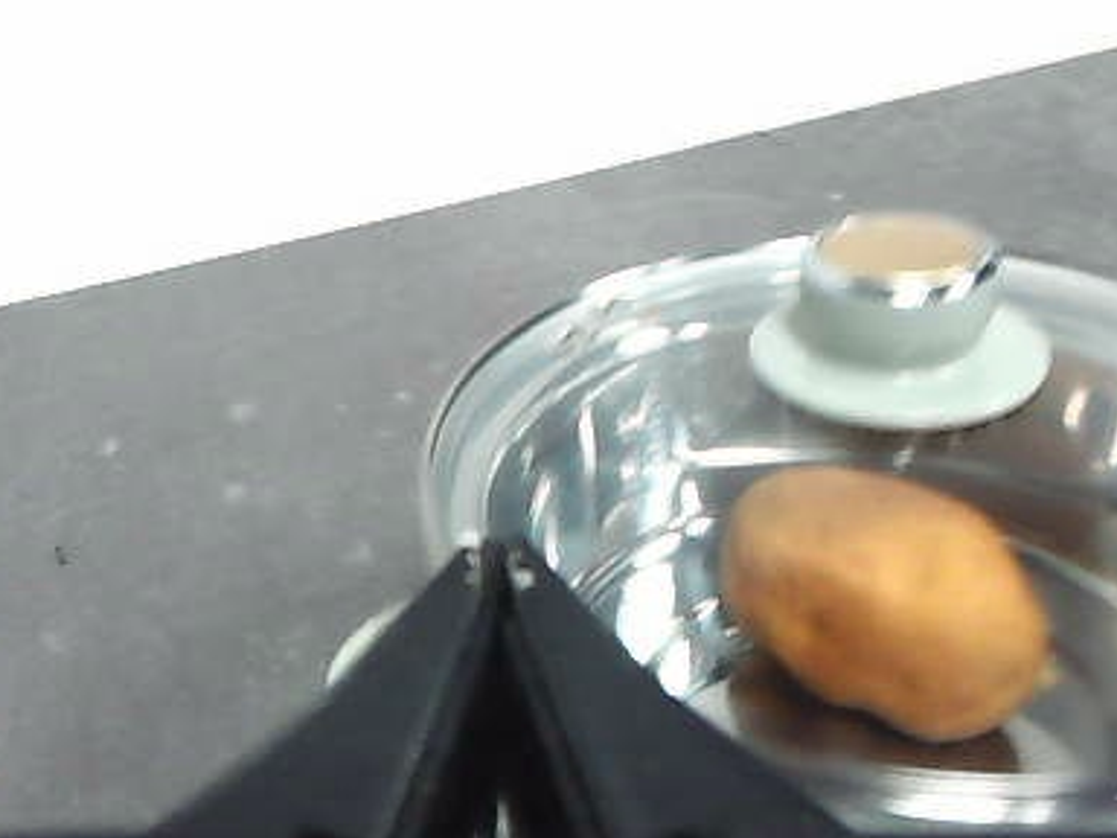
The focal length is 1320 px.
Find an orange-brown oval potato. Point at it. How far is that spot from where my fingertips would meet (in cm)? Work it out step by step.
Where the fingertips would meet: pixel (494, 580), depth: about 13.3 cm
Orange-brown oval potato: pixel (871, 580), depth: about 35.1 cm
Forward = object depth - fingertip depth = 35.1 - 13.3 = 21.8 cm
Right of the fingertips: about 10.0 cm
Down from the fingertips: about 4.4 cm
Total distance = sqrt(forward^2 + right^2 + down^2) = sqrt(21.8^2 + 10.0^2 + 4.4^2) = 24.4 cm
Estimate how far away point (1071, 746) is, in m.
0.37
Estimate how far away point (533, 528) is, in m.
0.38
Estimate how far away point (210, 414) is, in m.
0.65
